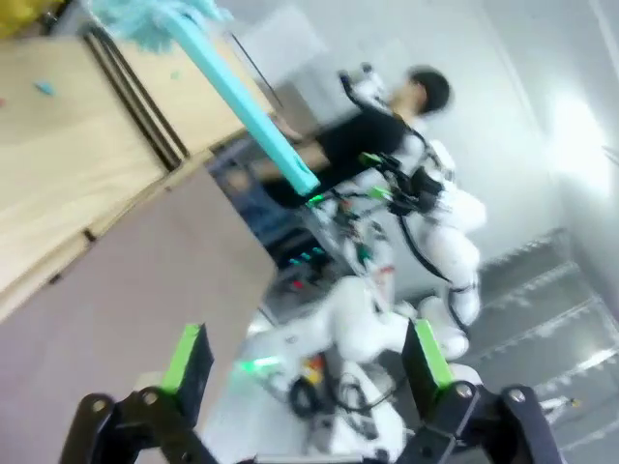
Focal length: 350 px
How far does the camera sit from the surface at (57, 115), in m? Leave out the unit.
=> 0.215
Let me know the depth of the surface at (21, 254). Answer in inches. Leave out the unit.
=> 6.3
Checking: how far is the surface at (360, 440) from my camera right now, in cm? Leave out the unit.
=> 115.2
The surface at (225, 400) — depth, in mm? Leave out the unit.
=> 833
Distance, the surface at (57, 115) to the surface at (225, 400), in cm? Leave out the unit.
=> 80.0
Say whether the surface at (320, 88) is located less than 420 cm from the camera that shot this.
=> yes
